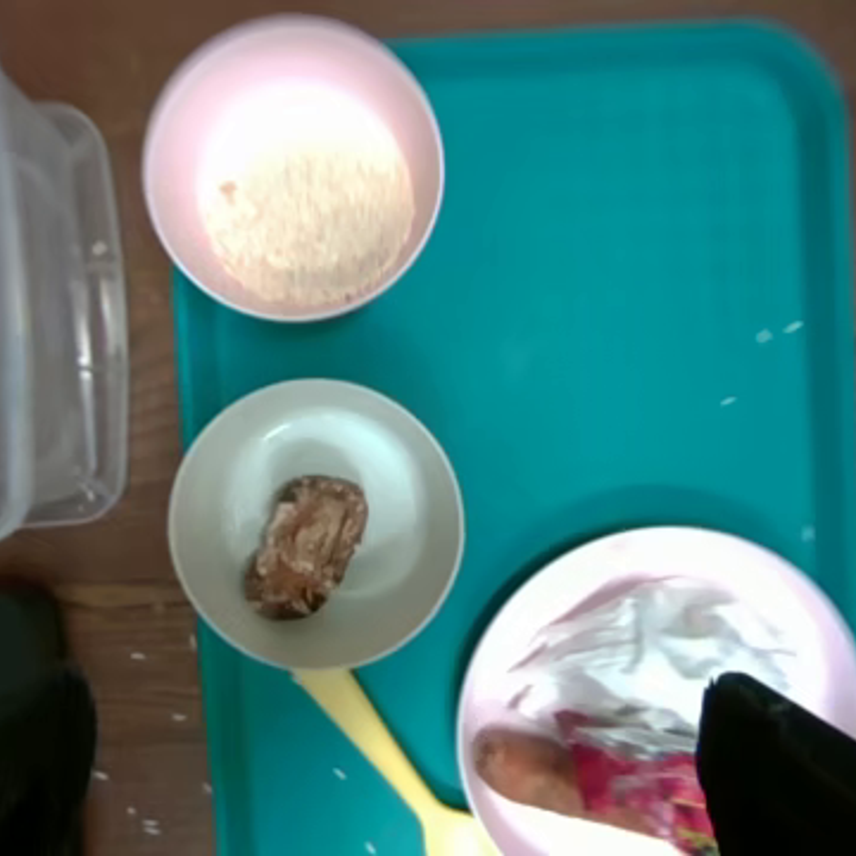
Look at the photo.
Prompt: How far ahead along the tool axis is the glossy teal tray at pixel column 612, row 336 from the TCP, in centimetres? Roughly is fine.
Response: 27 cm.

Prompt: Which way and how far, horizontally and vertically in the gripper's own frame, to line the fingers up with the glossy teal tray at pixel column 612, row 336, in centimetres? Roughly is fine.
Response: 10 cm right, 5 cm down.

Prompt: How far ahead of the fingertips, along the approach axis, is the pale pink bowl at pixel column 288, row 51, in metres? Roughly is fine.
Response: 0.28 m.

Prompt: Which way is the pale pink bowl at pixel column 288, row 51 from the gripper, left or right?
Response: Left.

